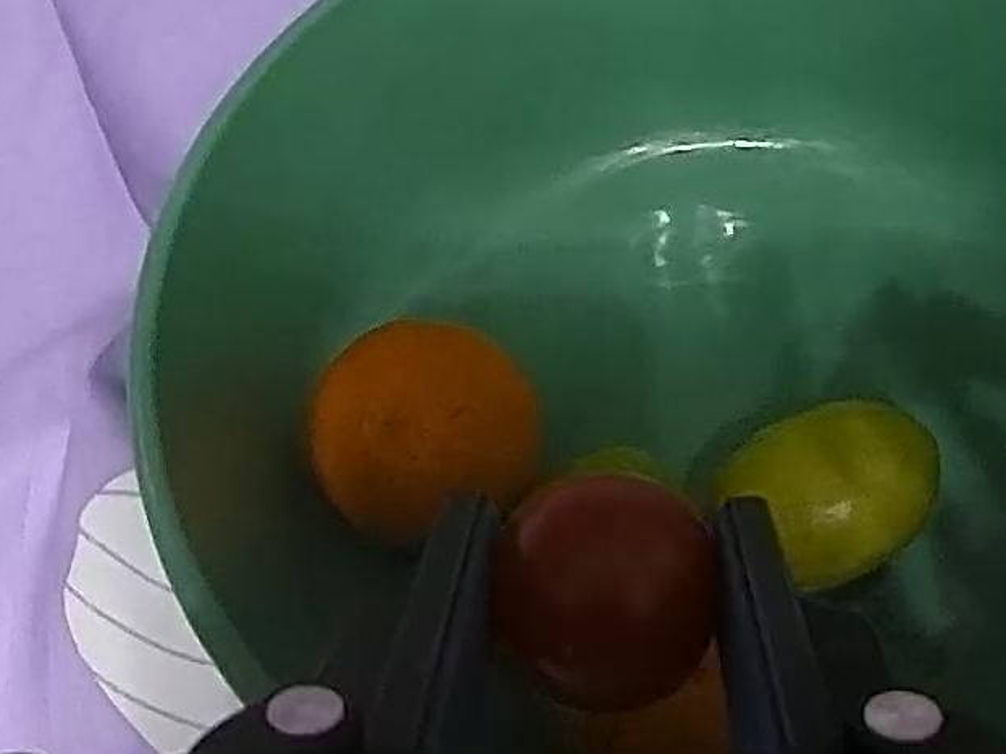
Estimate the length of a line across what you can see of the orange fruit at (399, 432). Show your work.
Physical span ~ 4.3 cm
Edge pixels: (312, 466), (530, 384)
Span in pixels = sqrt((530 - 312)**2 + (466 - 384)**2) = 233 px
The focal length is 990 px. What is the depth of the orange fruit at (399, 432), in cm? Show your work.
Distance = focal length * physical span / span in pixels = 990 * 4.3 / 233 = 18.3 cm
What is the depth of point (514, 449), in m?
0.179
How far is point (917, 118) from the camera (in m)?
0.230
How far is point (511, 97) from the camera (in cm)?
21.8
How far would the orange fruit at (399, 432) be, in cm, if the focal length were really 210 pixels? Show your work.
Distance = focal length * physical span / span in pixels = 210 * 4.3 / 233 = 3.9 cm
